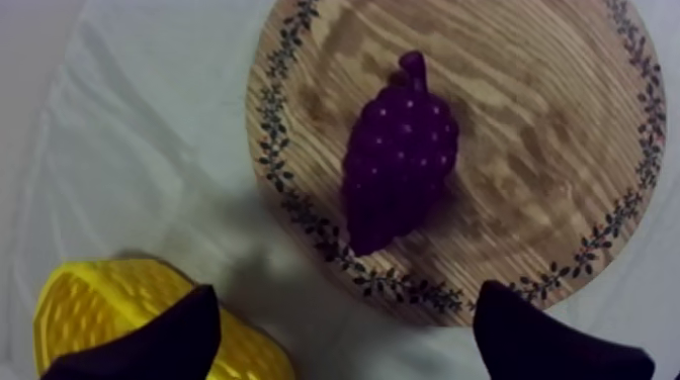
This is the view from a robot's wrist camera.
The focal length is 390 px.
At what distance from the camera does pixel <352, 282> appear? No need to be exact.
Its depth is about 32 centimeters.

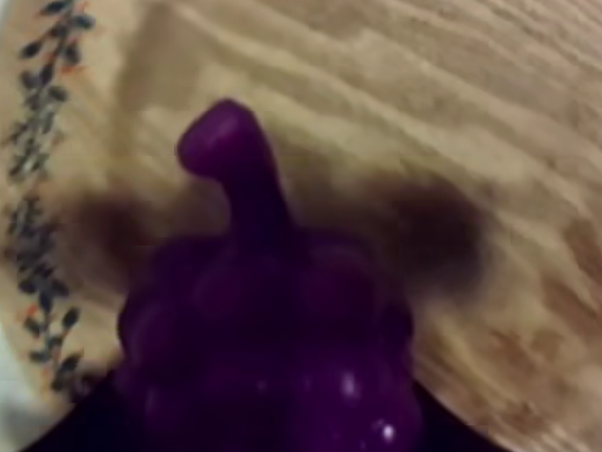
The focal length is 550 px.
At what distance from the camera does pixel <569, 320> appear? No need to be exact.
Its depth is about 18 centimeters.

